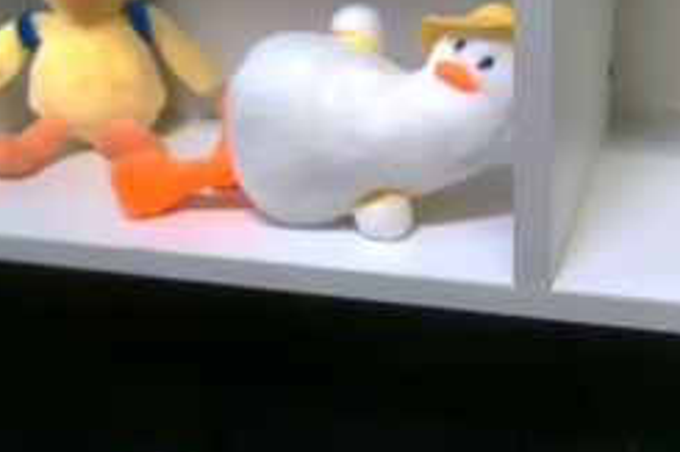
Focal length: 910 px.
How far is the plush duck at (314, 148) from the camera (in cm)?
35.3
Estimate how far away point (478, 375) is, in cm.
42.6
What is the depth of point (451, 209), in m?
0.379
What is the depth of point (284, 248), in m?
0.355
